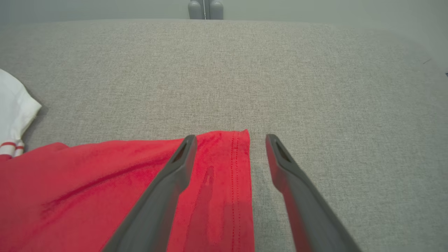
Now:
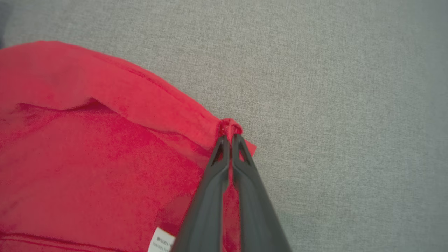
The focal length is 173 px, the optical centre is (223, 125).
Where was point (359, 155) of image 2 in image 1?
[363, 194]
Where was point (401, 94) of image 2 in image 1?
[386, 125]
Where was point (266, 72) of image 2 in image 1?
[254, 133]
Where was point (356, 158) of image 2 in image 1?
[361, 198]
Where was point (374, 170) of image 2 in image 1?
[382, 207]
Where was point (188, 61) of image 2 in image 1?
[184, 136]
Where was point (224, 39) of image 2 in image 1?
[212, 111]
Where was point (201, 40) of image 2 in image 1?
[193, 115]
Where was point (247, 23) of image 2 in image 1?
[230, 94]
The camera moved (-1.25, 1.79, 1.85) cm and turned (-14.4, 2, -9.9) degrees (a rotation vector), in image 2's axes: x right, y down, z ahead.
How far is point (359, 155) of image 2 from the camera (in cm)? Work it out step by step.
Same point in image 1: (363, 194)
Lens distortion: too large to triangulate
Depth ≈ 16.9 cm
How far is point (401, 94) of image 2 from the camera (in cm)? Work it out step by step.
Same point in image 1: (386, 125)
Lens distortion: too large to triangulate
Depth ≈ 18.6 cm
